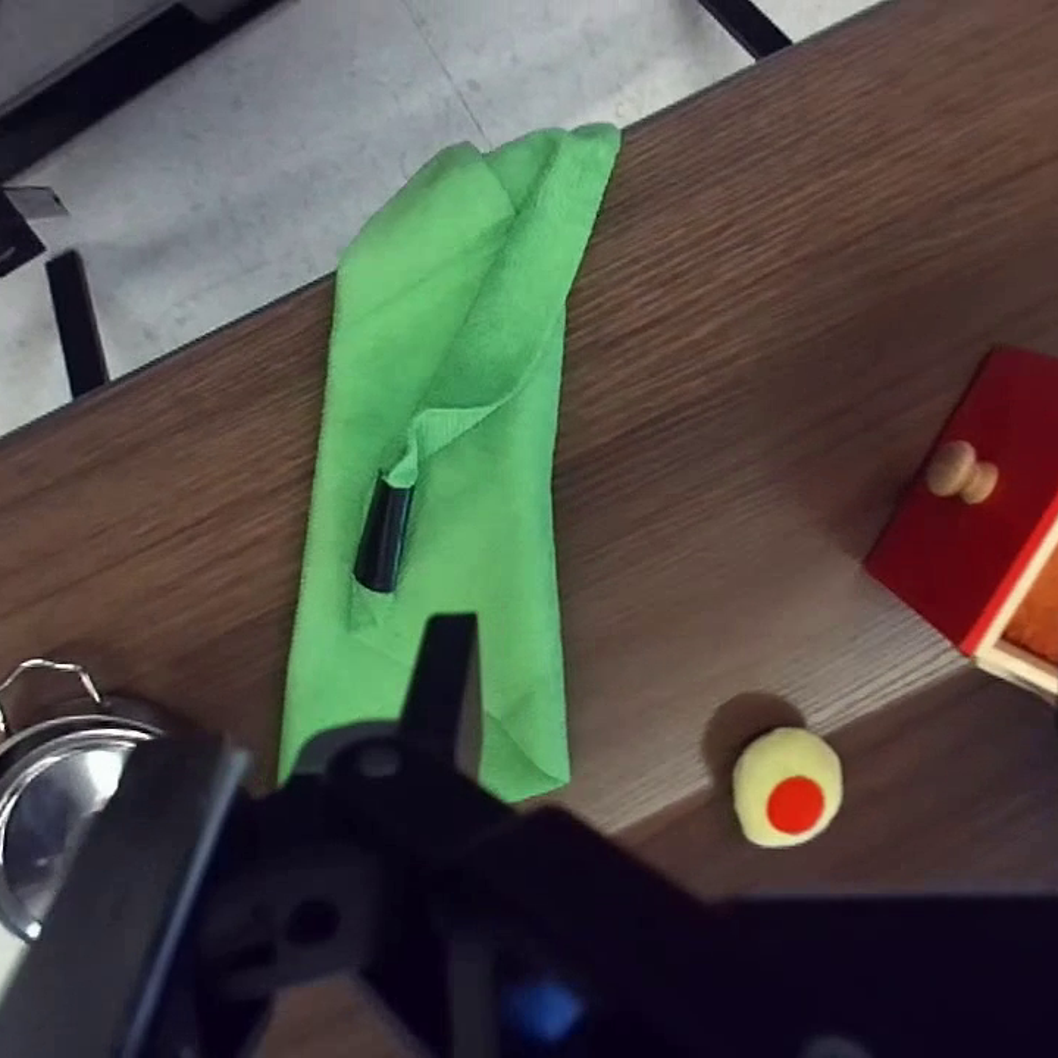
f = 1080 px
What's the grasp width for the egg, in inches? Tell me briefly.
The egg: about 1.9 inches.
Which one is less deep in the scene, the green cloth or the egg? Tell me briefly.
Closer: the green cloth
